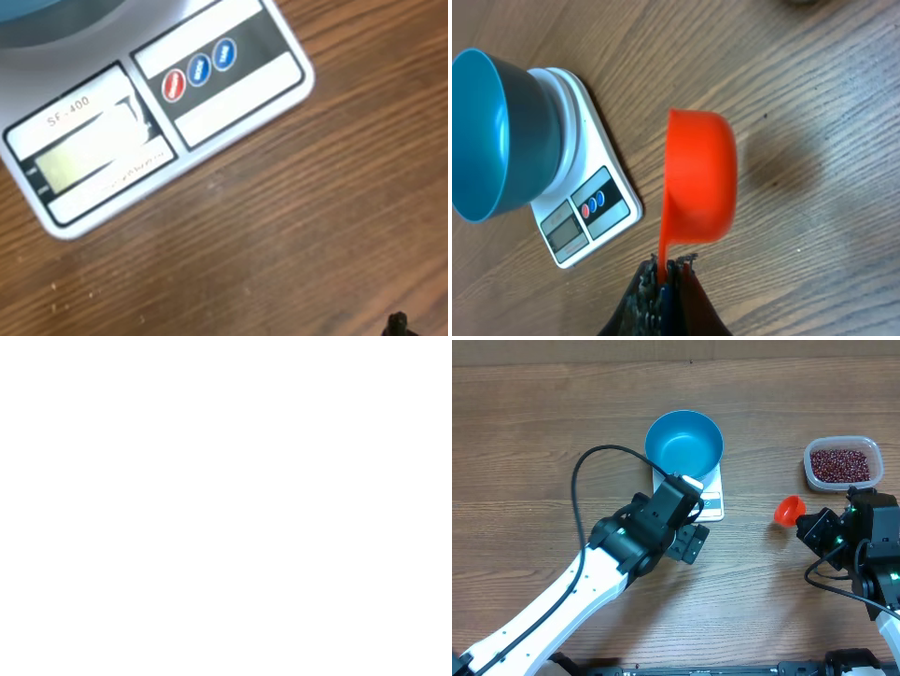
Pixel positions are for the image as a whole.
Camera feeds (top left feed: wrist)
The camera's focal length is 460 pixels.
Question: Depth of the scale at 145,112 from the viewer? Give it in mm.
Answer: 219

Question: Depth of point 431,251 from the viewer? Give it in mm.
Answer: 242

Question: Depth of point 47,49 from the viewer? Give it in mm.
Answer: 215

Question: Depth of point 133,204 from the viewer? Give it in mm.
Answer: 221

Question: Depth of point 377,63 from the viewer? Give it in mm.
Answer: 251

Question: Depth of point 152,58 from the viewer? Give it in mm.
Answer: 220

